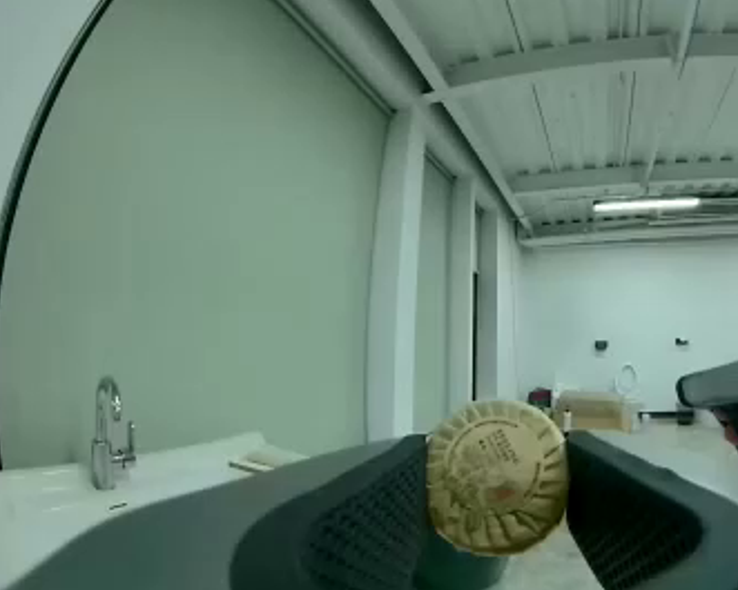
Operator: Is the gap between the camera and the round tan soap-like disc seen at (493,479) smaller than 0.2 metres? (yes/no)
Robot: Yes.
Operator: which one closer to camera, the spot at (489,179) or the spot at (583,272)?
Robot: The spot at (489,179).
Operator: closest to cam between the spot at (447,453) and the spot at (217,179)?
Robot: The spot at (447,453).
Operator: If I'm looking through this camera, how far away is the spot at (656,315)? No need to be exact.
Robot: 3.3 metres.
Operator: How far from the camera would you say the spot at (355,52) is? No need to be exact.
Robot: 1.5 metres.
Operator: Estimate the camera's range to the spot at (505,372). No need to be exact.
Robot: 3.4 metres.
